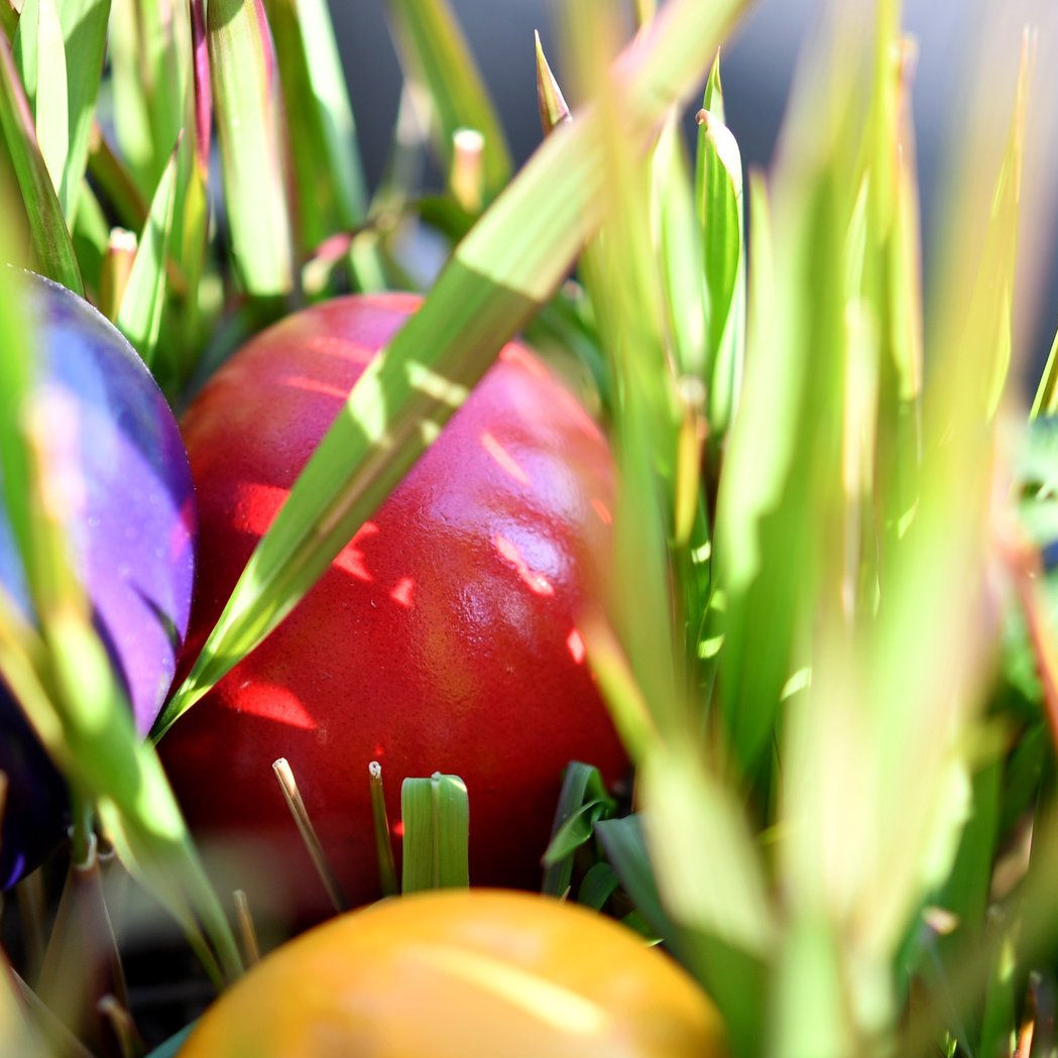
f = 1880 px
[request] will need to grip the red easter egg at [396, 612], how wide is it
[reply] approximately 3.9 cm
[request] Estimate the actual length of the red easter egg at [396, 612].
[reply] approximately 6.1 cm
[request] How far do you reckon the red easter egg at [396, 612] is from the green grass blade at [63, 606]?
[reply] approximately 6.9 cm
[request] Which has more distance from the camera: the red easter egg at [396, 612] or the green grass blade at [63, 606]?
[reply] the red easter egg
